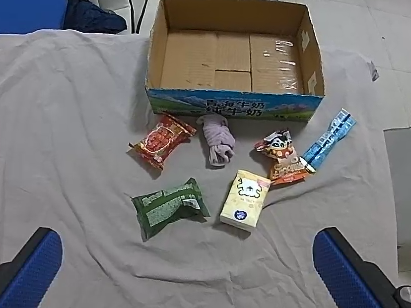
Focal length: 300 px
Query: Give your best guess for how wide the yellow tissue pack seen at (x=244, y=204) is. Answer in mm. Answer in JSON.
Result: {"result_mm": 64}
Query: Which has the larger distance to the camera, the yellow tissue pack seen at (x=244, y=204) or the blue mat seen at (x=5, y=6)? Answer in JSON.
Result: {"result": "blue mat"}
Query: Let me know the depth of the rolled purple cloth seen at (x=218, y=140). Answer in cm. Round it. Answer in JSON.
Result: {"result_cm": 55}
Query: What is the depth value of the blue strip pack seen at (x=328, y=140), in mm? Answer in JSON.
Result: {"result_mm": 564}
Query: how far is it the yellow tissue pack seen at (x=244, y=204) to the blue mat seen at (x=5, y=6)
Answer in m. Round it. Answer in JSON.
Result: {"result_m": 0.95}
